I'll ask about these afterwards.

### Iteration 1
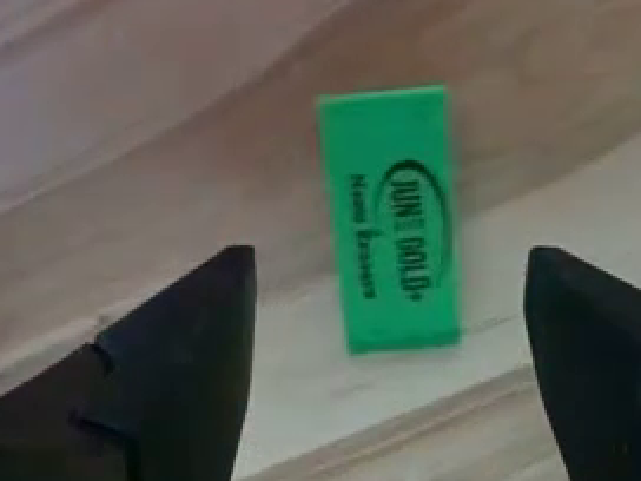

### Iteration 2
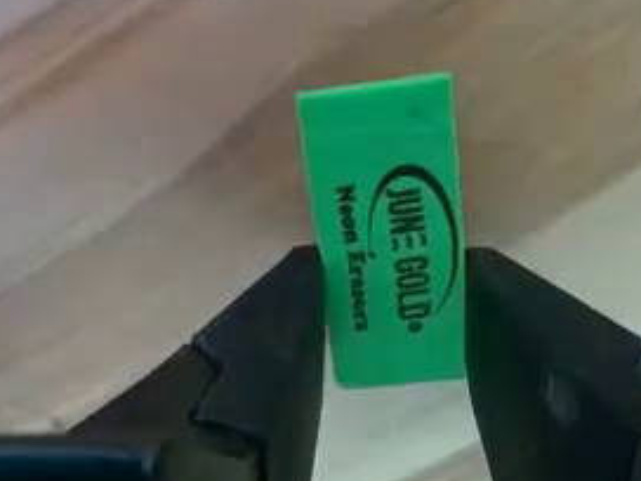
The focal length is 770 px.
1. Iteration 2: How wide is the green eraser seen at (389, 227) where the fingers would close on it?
That'd be about 1.9 cm.
